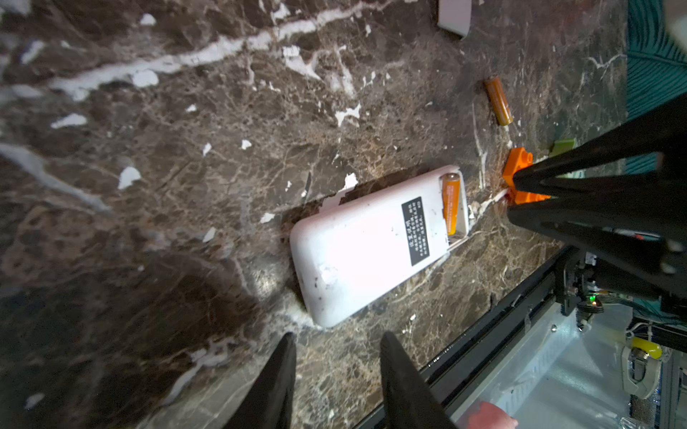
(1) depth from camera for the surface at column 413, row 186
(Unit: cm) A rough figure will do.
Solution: Depth: 15 centimetres.
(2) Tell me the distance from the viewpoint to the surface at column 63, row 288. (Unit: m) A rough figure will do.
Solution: Roughly 0.08 metres from the viewpoint.
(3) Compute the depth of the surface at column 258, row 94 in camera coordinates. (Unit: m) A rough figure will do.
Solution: It's roughly 0.11 metres from the lens.
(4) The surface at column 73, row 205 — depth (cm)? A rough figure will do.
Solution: Approximately 8 centimetres.
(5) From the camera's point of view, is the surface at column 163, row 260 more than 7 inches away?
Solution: no
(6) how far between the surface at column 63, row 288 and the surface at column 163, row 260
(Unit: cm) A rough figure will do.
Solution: Just about 3 centimetres.
